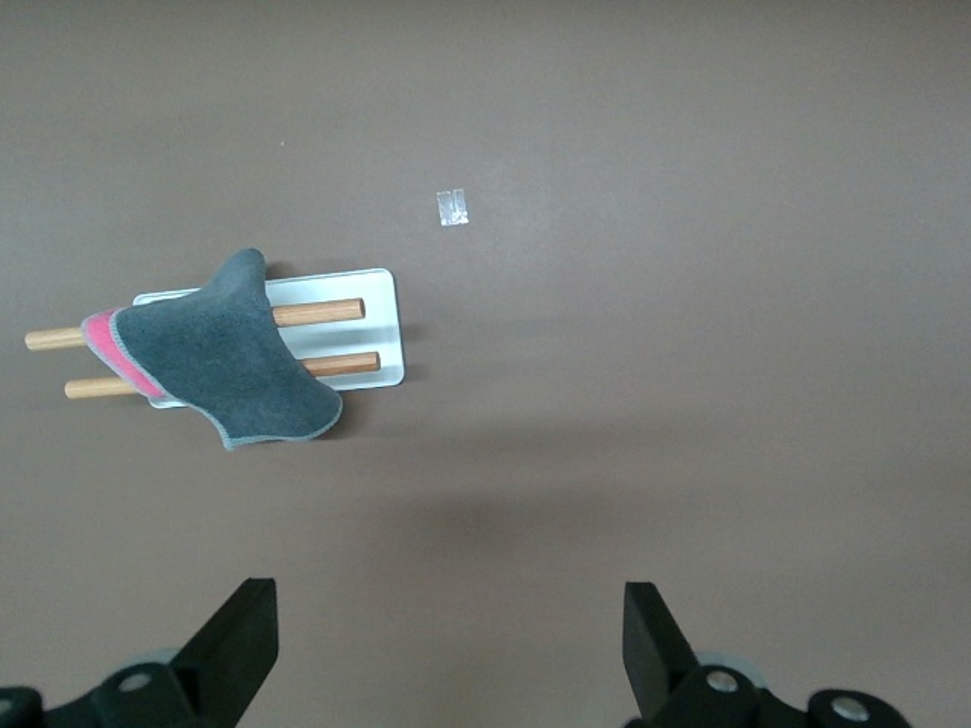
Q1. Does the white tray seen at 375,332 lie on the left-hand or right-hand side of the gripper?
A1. left

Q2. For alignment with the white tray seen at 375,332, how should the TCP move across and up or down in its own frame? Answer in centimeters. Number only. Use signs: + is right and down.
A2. (-9.5, -6.4)

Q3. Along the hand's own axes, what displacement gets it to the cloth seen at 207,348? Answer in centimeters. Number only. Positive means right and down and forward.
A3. (-18.9, -5.6, 25.2)

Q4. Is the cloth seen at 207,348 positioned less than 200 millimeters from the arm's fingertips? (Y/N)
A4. N

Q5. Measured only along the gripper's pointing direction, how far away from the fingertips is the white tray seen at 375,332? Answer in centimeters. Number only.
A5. 38.0

